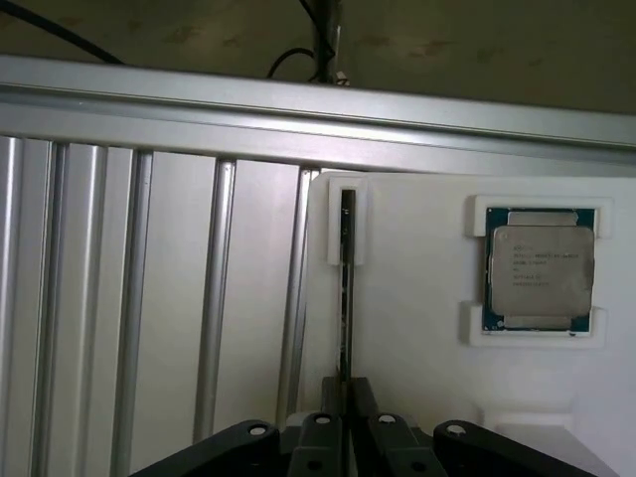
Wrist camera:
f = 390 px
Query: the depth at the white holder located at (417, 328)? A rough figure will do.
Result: 0.18 m
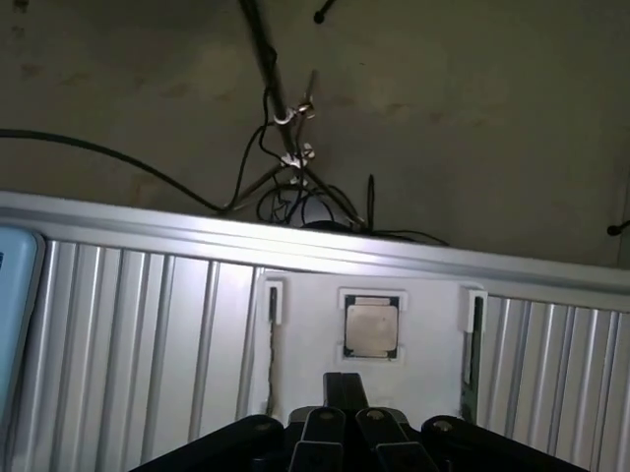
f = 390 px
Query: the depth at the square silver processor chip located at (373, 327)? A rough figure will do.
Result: 0.32 m
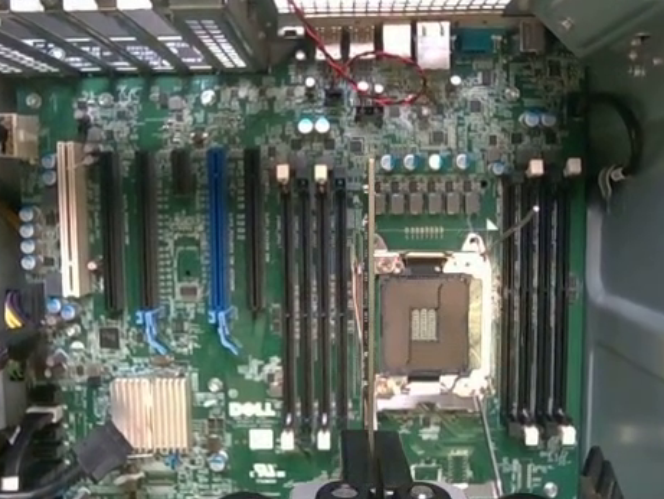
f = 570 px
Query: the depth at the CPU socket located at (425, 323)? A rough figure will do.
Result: 0.33 m
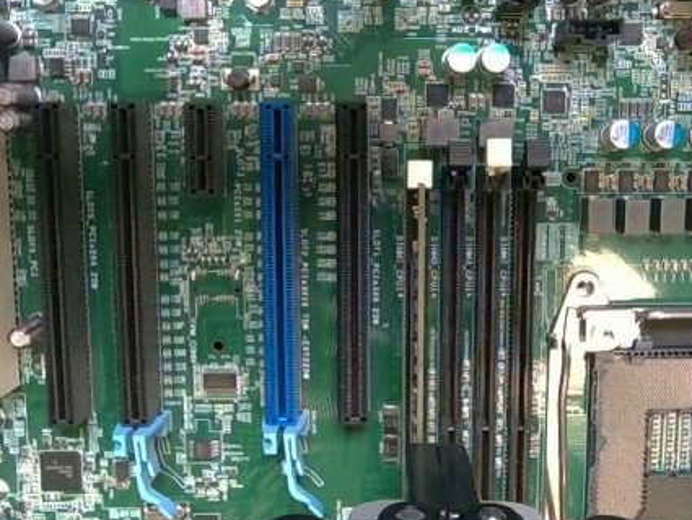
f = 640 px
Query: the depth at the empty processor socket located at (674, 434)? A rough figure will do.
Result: 0.19 m
